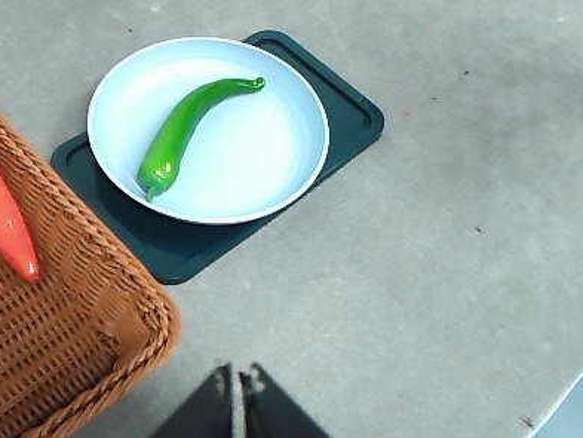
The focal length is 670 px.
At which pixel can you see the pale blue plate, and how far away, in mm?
(276, 175), 572 mm

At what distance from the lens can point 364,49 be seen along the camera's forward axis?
684 mm

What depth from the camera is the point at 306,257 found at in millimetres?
534

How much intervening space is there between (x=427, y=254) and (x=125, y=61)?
307mm

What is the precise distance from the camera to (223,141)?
58.6 centimetres

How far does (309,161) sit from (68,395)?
272mm

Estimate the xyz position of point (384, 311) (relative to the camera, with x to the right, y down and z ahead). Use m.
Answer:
(0.071, 0.070, 0.517)

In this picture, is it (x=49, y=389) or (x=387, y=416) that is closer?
(x=49, y=389)

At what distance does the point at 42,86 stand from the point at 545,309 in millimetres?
464

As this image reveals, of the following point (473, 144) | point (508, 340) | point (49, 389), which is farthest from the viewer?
point (473, 144)

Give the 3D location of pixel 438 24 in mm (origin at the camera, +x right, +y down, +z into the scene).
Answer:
(150, -200, 721)

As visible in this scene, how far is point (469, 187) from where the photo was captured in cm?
60.1

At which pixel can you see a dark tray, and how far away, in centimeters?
(340, 110), 62.7 centimeters

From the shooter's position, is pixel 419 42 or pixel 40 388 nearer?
pixel 40 388

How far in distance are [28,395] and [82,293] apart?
0.255 ft

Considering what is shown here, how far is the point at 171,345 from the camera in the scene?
409 mm

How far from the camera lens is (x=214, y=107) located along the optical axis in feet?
1.988

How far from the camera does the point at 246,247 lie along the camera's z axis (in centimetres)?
53.1

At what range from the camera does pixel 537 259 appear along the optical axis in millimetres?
568
